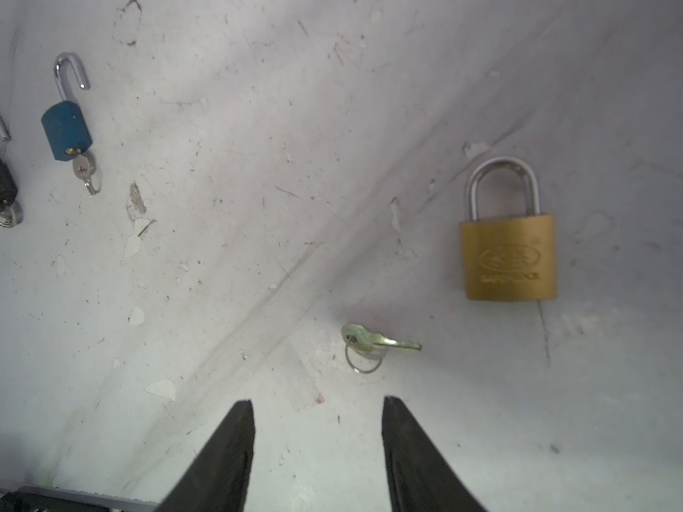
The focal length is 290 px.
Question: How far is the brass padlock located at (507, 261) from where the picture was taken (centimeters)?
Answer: 9.3 cm

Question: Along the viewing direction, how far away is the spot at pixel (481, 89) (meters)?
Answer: 0.096 m

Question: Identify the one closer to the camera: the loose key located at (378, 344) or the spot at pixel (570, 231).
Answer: the spot at pixel (570, 231)

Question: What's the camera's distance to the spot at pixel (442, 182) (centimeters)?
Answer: 10.5 cm

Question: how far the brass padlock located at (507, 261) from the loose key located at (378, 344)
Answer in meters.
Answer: 0.056 m

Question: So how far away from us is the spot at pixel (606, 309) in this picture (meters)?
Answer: 0.097 m

